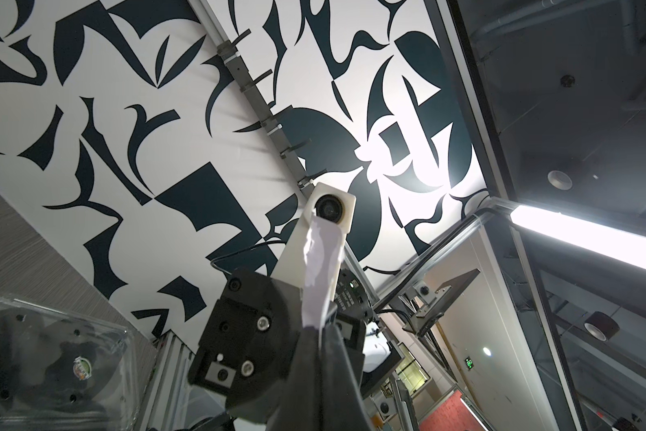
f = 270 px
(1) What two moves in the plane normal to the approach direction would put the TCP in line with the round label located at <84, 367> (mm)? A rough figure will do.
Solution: 267 to the left, 227 down
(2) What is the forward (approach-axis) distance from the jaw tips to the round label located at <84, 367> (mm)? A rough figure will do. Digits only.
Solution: 131
